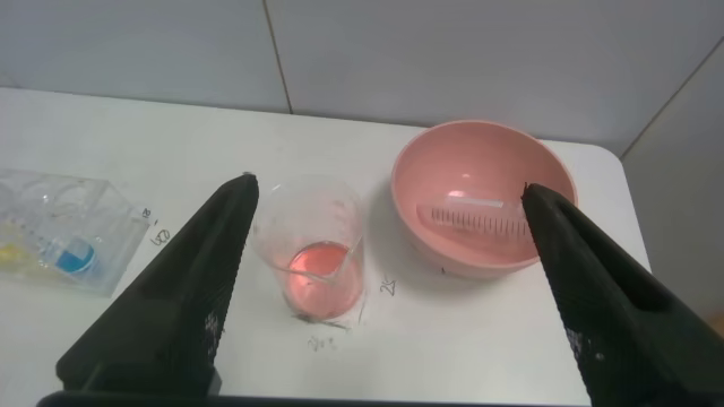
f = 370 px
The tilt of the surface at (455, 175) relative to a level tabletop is 42 degrees.
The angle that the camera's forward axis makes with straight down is 34 degrees.
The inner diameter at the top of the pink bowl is 14.2 cm.
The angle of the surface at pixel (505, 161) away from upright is 33 degrees.
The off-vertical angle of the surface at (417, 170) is 29 degrees.
